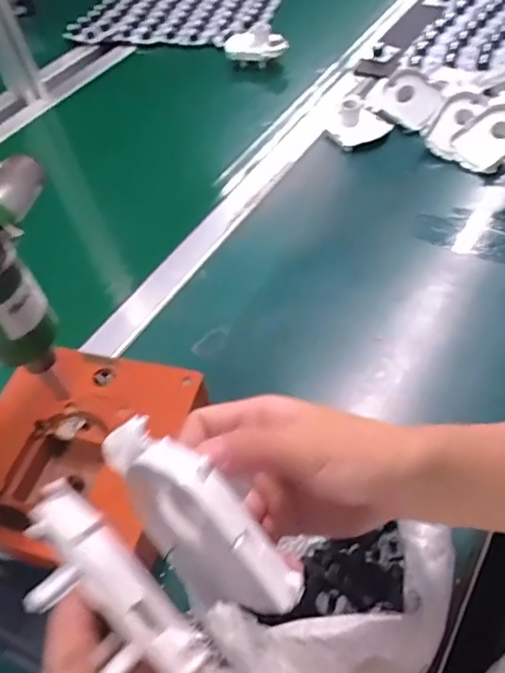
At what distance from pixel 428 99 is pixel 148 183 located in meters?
0.524

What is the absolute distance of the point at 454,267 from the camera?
1.731 feet

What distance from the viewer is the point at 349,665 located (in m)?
0.309

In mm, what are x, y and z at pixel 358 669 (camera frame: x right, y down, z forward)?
(61, 193, 307)

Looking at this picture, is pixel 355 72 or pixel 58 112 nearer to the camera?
pixel 355 72

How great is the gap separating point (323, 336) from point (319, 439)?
10.16 inches

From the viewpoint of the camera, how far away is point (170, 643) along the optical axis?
0.576 ft

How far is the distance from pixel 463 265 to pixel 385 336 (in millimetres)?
118

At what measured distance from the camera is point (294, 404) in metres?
0.262

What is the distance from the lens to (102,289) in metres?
1.136

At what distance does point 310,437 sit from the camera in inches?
9.61

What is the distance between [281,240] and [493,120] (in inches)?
11.21

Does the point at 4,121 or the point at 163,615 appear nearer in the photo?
the point at 163,615

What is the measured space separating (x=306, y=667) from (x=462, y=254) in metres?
0.397

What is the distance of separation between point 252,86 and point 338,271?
500mm

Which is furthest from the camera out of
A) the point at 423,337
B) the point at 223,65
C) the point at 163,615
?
the point at 223,65

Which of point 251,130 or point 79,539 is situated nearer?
point 79,539

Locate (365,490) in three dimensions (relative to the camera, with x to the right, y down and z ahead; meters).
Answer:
(0.052, 0.071, 0.243)

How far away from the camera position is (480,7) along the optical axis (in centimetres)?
80.4

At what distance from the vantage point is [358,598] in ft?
1.115

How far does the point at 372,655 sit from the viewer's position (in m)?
0.311

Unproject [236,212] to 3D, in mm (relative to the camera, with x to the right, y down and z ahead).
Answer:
(-20, -147, 631)

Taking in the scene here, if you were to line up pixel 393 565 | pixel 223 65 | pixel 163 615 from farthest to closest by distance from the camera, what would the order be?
pixel 223 65
pixel 393 565
pixel 163 615
